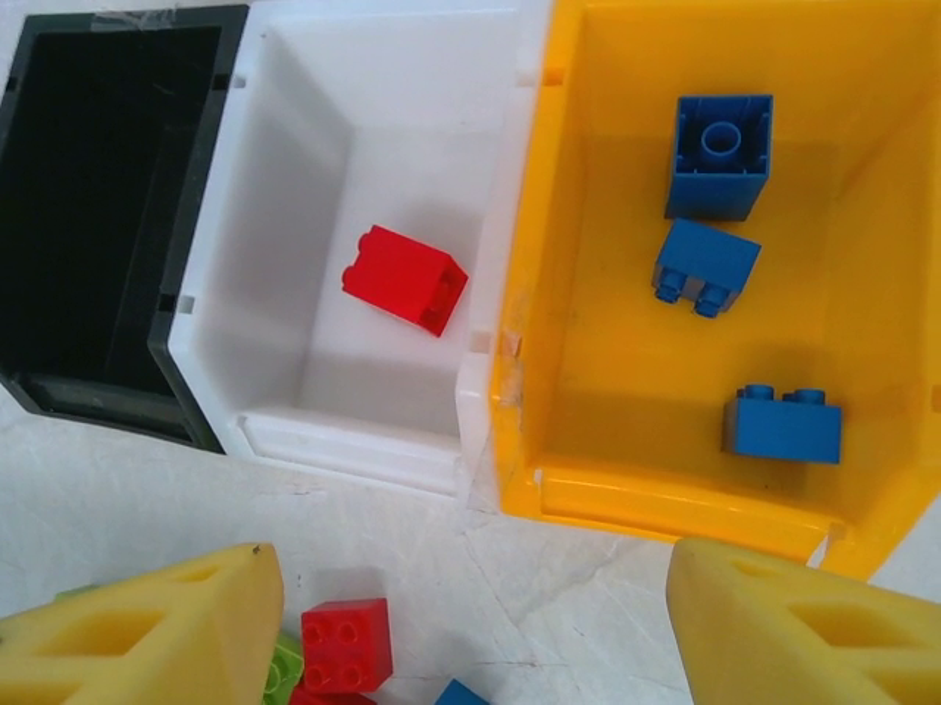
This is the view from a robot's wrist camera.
Question: To bring the orange-yellow bin at <615, 381> to the red lego at <400, 275>, should the robot move it toward the left or the right side of the image?
1. right
2. left
Answer: 2

Question: Hey, can you tell whether the gripper is left or right of the white bin at <377, 110> in this picture?
1. left
2. right
Answer: 2

Question: Could you check if the studded blue brick at <721, 169> is to the left or right of the white bin at <377, 110> in this image?
1. left
2. right
Answer: 2

Question: If the goal is to close the gap to the studded blue brick at <721, 169>, should the gripper travel up or down in the image?
1. down
2. up
Answer: 2

Question: Pick down or up: on screen, which way is the orange-yellow bin at <615, 381> from the red lego at <400, 275>?
1. up
2. down
Answer: 2

Question: To get the orange-yellow bin at <615, 381> to the white bin at <377, 110>, which way does it have to go in the frame: down or up?
1. down
2. up
Answer: 2

